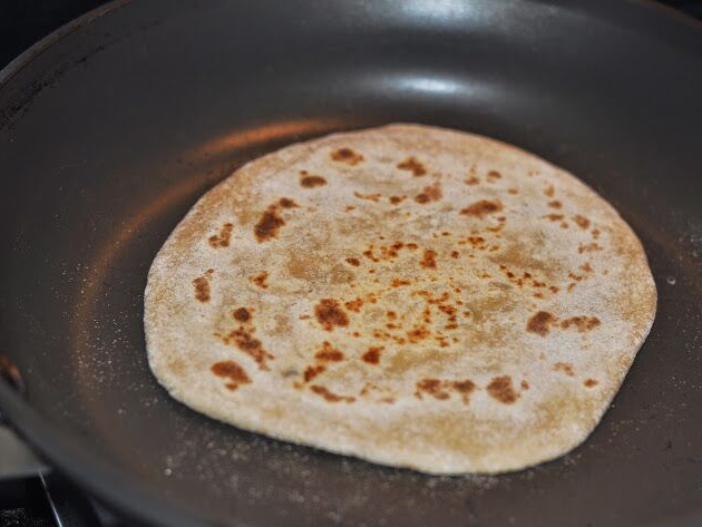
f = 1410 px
| depth at the flatbread at column 402, row 303 | 19 inches |
| viewer distance to the surface at column 556, row 460 | 17 inches |
| proximity winner the surface at column 296, row 26 vs the surface at column 587, row 450 | the surface at column 587, row 450 |
